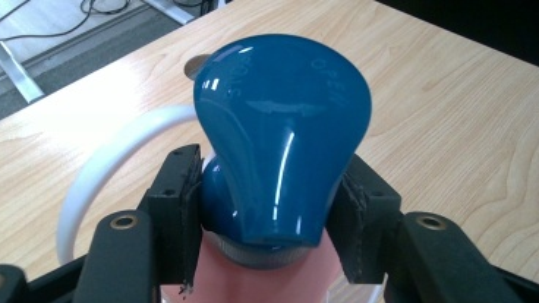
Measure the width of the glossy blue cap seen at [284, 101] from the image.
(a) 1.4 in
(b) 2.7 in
(a)
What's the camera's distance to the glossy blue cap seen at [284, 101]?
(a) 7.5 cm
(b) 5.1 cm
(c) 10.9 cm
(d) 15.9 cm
(a)
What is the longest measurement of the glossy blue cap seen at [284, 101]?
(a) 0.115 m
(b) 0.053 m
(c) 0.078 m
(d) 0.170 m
(b)
